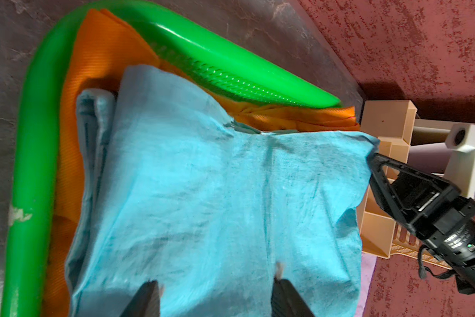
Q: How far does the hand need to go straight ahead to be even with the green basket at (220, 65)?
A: 14.7 centimeters ahead.
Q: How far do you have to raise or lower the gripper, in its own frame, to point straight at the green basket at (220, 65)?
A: The gripper should go 4.8 centimeters up.
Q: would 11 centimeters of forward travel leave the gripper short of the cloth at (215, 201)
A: Nope.
